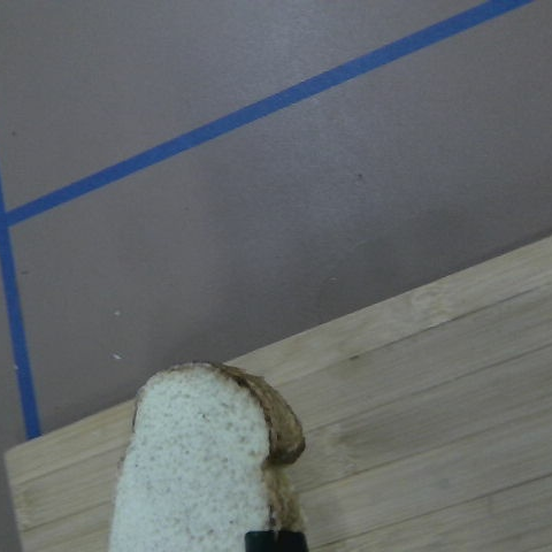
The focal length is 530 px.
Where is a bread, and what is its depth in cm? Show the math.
Position in the image: (202, 482)
Opposite edges: (125, 457), (297, 457)
Apparent size = 297 - 125 = 172 px
Real size ~ 5.4 cm
Depth = focal length * real size / apparent size = 530 * 5.4 / 172 = 16.6 cm
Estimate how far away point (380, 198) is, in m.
0.27
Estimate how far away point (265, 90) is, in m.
0.30
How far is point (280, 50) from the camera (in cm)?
30.7
